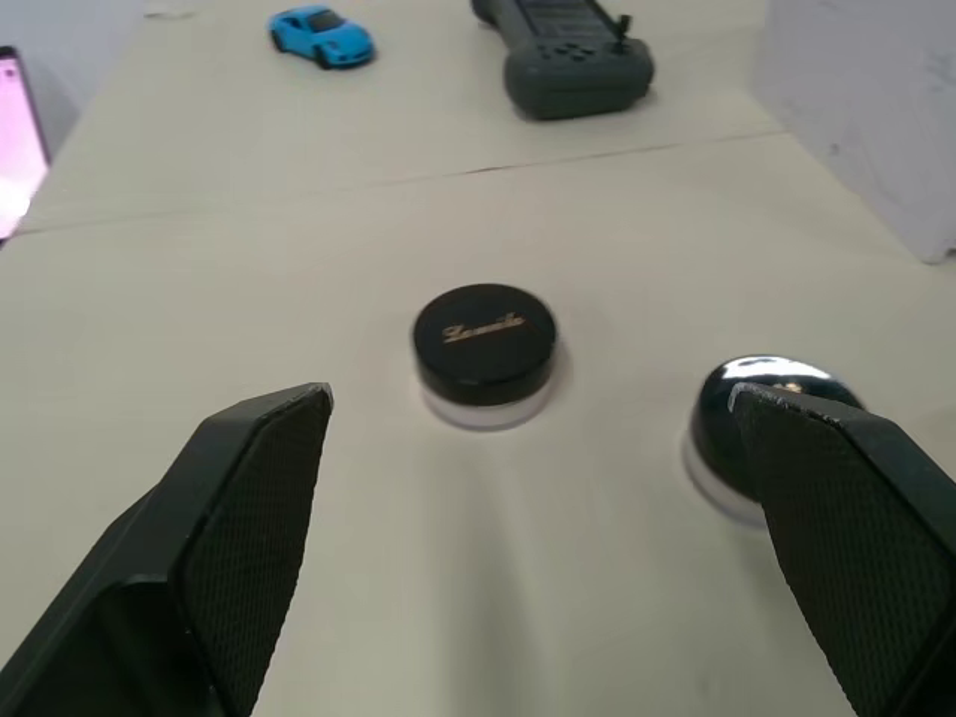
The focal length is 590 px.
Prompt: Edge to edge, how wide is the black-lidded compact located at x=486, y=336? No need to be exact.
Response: 49 millimetres

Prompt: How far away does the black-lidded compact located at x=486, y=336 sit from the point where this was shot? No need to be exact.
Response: 212 millimetres

